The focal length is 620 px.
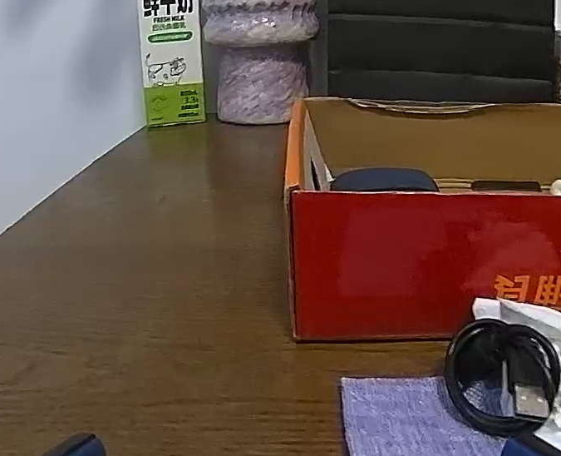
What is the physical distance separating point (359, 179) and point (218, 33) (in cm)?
35.3

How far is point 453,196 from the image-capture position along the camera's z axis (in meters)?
0.245

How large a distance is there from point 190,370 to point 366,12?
517 mm

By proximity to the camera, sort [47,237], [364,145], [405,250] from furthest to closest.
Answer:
[364,145]
[47,237]
[405,250]

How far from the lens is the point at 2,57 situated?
85.4cm

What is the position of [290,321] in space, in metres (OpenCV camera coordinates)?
(0.005, 0.046, 0.303)

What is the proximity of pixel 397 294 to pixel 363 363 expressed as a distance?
33 mm

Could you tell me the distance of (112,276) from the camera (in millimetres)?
360

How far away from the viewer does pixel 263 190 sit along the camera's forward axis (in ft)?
1.618

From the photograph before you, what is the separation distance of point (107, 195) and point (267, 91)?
27.5cm

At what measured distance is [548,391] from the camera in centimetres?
20.0

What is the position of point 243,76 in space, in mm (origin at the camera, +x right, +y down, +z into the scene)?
(-44, -177, 710)

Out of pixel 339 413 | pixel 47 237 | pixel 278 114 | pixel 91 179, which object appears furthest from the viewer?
pixel 278 114

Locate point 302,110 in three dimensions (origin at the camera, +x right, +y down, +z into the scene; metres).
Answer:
(0.015, -0.082, 0.429)

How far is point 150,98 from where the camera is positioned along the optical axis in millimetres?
737

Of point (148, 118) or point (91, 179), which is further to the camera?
point (148, 118)

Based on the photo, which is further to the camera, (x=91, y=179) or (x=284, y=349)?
(x=91, y=179)

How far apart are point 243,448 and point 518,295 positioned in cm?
13.8

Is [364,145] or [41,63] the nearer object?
[364,145]

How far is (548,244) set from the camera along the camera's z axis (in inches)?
9.87

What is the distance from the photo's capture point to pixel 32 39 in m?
0.838

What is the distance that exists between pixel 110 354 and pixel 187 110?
1.673ft

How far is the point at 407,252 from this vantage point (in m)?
0.257
